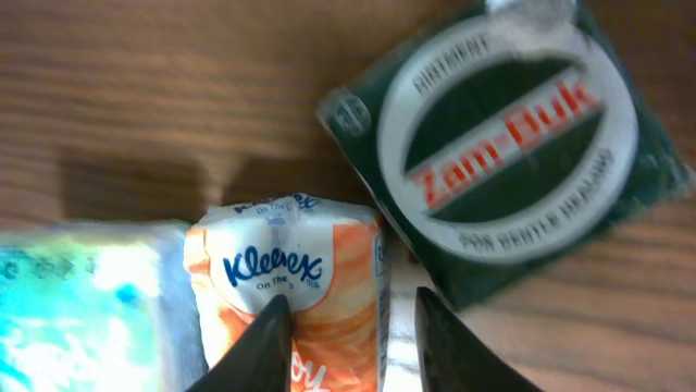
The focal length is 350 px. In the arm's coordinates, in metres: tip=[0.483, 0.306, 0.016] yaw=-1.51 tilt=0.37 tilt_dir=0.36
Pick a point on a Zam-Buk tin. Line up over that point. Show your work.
Zam-Buk tin: at (511, 152)
Where the gripper would land: (344, 323)
Offset right in the picture ~ 0.040 m
Offset up in the picture ~ 0.045 m
Picture right, in the arm's axes = (cos(yaw), sin(yaw)) = (cos(-1.51), sin(-1.51)) = (0.061, -0.998)
Picture up, in the arm's axes = (-sin(yaw), cos(yaw)) = (0.998, 0.061)
Move = offset right * picture right + offset up * picture up = 0.040 * (0.061, -0.998) + 0.045 * (0.998, 0.061) = (0.047, -0.037) m
Goal = tip + move = (0.483, 0.306) + (0.047, -0.037) = (0.530, 0.269) m
Length of the move = sqrt(0.047**2 + (-0.037)**2) = 0.060 m
Lined up already (within 0.02 m)? 0.060 >= 0.02, so no
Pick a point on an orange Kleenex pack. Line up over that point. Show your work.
Orange Kleenex pack: at (289, 289)
Where the gripper would land: (344, 323)
Offset right in the picture ~ -0.013 m
Offset up in the picture ~ 0.010 m
Picture right, in the arm's axes = (cos(yaw), sin(yaw)) = (cos(-1.51), sin(-1.51)) = (0.061, -0.998)
Picture up, in the arm's axes = (-sin(yaw), cos(yaw)) = (0.998, 0.061)
Move = offset right * picture right + offset up * picture up = -0.013 * (0.061, -0.998) + 0.010 * (0.998, 0.061) = (0.009, 0.014) m
Goal = tip + move = (0.483, 0.306) + (0.009, 0.014) = (0.492, 0.320) m
Length of the move = sqrt(0.009**2 + 0.014**2) = 0.017 m
Lined up already (within 0.02 m)? 0.017 < 0.02, so yes
